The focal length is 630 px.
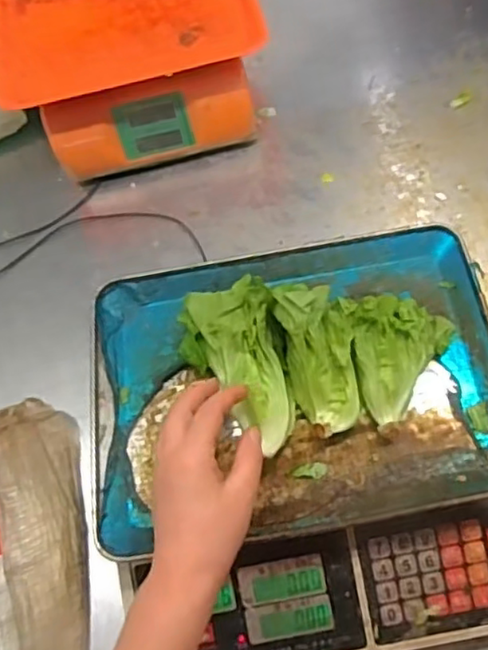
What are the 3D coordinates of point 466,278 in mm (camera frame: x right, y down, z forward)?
(190, -40, 518)

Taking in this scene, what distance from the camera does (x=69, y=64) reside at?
0.691 m

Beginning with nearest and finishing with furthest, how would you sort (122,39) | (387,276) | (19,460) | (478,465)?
(478,465) → (387,276) → (19,460) → (122,39)

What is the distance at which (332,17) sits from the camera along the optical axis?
871 mm

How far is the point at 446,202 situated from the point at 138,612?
0.513m

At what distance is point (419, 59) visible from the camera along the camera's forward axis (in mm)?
786

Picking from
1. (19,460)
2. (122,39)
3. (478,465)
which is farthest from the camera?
(122,39)

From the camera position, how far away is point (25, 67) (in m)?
0.693

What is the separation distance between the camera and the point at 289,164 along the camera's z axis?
741 mm

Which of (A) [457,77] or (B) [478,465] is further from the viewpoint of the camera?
(A) [457,77]

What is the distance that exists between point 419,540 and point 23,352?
0.433 meters

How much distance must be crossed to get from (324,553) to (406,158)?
448 mm

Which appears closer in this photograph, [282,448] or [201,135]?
[282,448]

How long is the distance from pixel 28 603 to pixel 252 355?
292 millimetres

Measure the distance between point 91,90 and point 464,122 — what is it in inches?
16.64

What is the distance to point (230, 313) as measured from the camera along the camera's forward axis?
19.34 inches

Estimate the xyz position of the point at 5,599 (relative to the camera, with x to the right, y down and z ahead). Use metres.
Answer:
(-0.202, 0.235, 0.568)

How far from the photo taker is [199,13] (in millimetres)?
698

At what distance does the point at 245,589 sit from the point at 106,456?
0.146 meters

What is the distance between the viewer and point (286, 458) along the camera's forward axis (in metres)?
0.483

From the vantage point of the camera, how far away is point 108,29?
0.709m

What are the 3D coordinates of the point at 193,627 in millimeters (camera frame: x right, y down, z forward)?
(-28, 173, 368)

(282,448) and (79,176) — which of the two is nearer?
(282,448)
